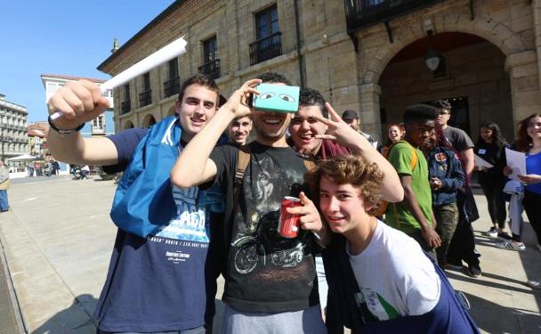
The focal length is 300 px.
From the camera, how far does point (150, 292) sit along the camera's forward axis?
4.25 feet

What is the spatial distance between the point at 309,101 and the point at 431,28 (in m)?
8.17

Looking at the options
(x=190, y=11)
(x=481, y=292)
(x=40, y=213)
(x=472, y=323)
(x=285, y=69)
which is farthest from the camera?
(x=190, y=11)

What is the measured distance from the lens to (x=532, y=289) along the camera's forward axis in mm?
3035

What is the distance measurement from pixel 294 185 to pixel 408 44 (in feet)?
30.0

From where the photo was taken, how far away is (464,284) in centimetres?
324

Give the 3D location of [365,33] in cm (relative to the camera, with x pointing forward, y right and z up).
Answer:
(908, 290, 408)

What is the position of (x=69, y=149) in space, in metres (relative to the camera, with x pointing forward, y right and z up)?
(1.18, -0.80, 0.07)

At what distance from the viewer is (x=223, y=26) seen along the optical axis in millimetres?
13477

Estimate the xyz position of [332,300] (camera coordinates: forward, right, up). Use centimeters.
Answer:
(145, 30, -65)

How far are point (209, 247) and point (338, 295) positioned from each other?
0.66 metres

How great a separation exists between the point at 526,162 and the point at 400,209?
6.33ft

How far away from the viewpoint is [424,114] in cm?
257

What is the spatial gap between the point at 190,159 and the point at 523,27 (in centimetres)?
894

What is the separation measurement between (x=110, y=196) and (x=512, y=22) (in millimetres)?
14041

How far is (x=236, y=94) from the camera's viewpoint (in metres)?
1.39

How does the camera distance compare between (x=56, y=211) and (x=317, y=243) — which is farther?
(x=56, y=211)

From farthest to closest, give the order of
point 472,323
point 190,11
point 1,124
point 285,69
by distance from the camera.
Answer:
1. point 1,124
2. point 190,11
3. point 285,69
4. point 472,323

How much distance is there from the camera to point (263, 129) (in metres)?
1.42

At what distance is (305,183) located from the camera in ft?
4.56

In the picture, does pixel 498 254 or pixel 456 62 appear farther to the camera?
pixel 456 62

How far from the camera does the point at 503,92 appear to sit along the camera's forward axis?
991 centimetres

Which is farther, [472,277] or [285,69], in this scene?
[285,69]
